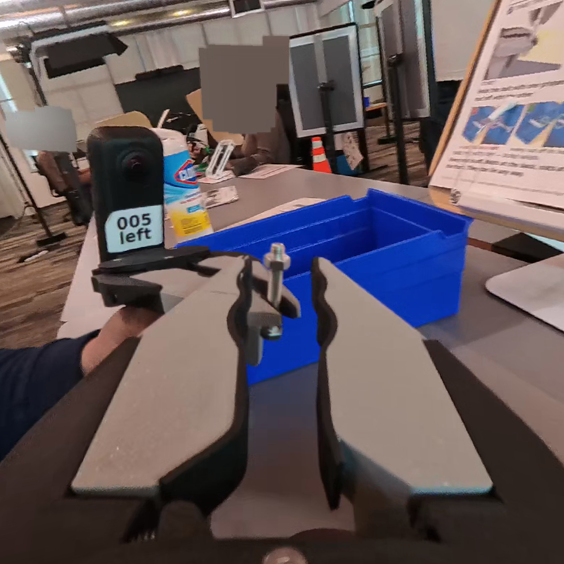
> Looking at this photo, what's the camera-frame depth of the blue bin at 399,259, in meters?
The camera sees the blue bin at 399,259 at a depth of 0.359 meters.
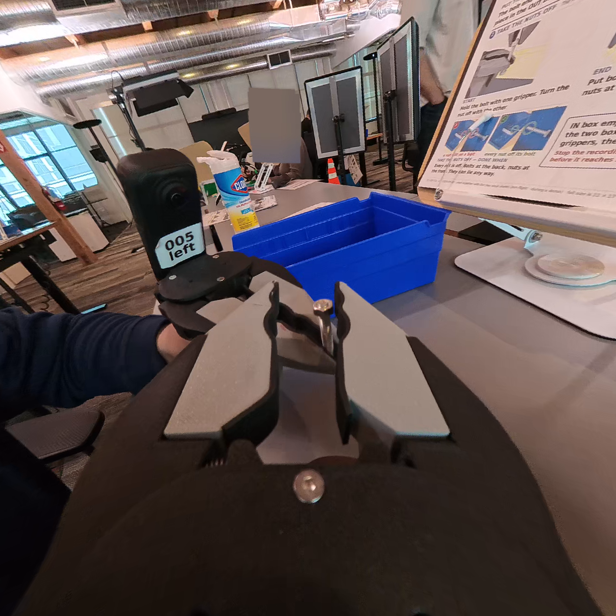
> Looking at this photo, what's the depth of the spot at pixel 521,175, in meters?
The camera sees the spot at pixel 521,175 at a depth of 0.253 meters.
